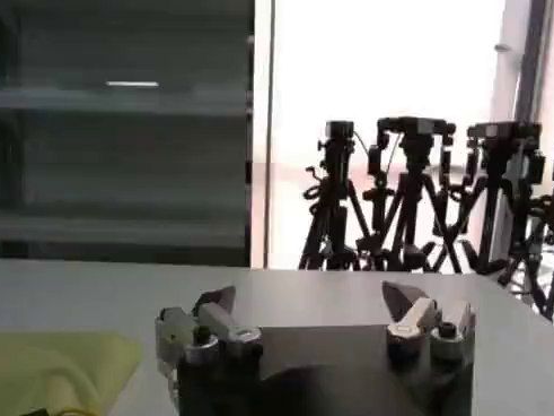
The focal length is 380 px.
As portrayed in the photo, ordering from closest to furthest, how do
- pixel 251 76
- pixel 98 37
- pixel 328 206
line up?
1. pixel 251 76
2. pixel 328 206
3. pixel 98 37

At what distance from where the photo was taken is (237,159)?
1.396 m

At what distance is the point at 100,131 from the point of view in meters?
1.414

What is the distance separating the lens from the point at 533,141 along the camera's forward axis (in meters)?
1.022

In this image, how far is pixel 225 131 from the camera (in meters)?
1.384

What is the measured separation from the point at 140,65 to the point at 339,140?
2.705 ft

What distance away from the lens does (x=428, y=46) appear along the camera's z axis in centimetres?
150.2

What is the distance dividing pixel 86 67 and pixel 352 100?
1010 millimetres

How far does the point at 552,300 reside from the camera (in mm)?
1113

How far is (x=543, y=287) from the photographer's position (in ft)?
4.005

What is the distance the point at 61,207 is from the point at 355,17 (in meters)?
1.327

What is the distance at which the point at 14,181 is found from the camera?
1.436 meters

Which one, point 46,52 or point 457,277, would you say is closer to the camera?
point 457,277

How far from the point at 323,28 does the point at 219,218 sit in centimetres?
85.5

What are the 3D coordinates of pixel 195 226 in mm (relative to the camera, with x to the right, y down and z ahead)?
(-244, 57, 1156)

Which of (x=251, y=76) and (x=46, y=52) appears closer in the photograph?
(x=251, y=76)

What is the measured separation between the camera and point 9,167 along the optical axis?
4.663ft

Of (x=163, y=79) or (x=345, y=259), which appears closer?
(x=345, y=259)

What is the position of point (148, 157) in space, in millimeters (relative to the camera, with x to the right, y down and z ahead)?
(-471, -184, 1416)

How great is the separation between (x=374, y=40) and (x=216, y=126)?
0.730 metres

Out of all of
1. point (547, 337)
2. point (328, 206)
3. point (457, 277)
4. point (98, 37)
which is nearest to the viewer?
point (547, 337)

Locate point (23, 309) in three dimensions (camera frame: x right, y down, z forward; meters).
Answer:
(-0.309, 0.123, 0.473)

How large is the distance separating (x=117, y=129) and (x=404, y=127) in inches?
39.81
